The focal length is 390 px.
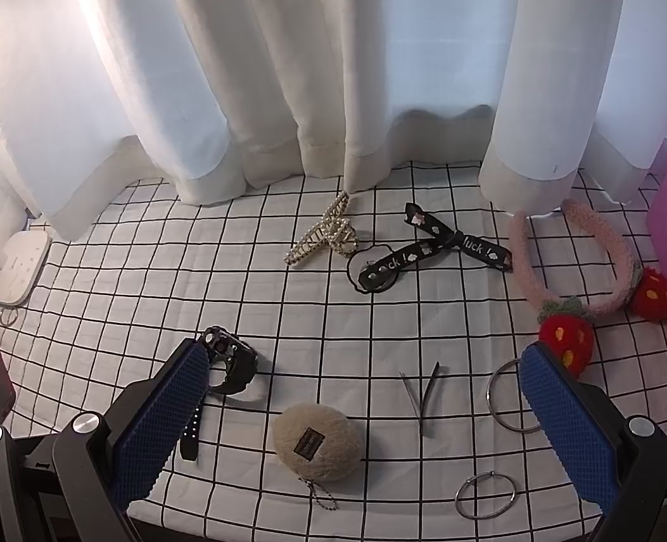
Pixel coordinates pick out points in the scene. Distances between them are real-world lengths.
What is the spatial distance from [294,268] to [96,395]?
0.28 m

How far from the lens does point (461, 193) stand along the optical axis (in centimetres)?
44.8

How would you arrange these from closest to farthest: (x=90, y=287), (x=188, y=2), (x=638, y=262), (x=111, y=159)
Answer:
1. (x=188, y=2)
2. (x=638, y=262)
3. (x=90, y=287)
4. (x=111, y=159)

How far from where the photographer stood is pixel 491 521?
0.858 feet

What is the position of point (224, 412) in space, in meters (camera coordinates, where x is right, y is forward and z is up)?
(-0.108, 0.357, -0.140)

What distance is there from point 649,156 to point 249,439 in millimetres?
531

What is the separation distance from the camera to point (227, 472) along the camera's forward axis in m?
0.32

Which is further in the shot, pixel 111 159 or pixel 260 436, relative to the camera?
pixel 111 159

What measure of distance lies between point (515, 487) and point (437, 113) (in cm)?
40.4

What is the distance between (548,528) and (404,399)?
185mm

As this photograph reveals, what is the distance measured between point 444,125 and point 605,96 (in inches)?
8.21

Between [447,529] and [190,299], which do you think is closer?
[447,529]

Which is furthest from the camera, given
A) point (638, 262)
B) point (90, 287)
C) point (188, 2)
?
point (90, 287)

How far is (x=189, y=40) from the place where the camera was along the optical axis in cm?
31.2

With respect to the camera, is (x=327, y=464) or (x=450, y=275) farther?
(x=450, y=275)

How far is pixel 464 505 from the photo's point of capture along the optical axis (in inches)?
10.92

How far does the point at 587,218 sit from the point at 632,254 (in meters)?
0.07

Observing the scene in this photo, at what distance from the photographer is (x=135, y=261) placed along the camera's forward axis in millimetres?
473

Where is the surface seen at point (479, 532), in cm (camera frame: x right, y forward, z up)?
(11.5, 25.8, -22.4)

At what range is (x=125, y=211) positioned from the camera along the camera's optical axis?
0.53 meters

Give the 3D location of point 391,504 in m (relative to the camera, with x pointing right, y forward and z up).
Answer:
(0.045, 0.290, -0.203)

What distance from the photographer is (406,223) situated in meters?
0.44

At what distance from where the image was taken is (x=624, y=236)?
1.256 ft
